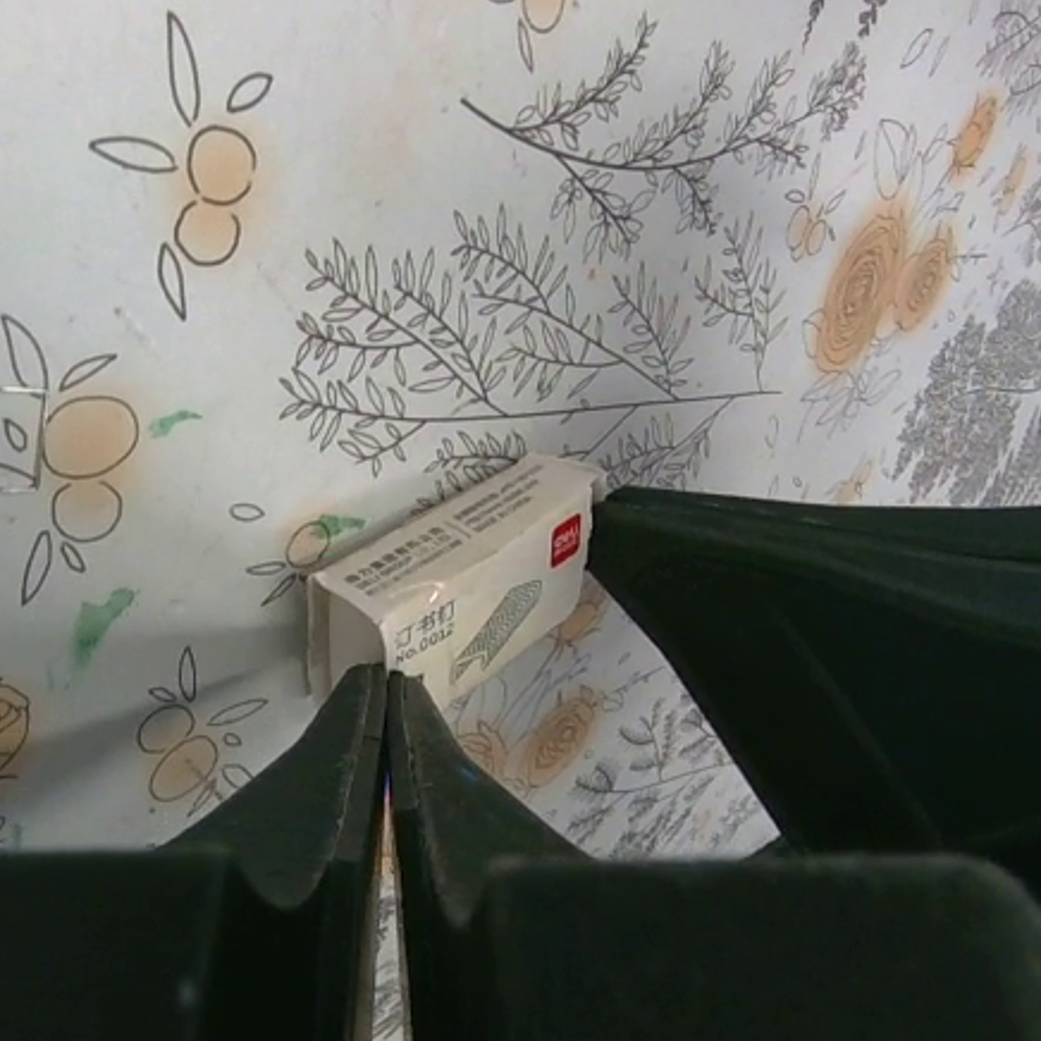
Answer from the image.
Whats the length of the small whitish box Roughly 2.3 inches.
Let me know the depth of the small whitish box. Roughly 5.8 inches.
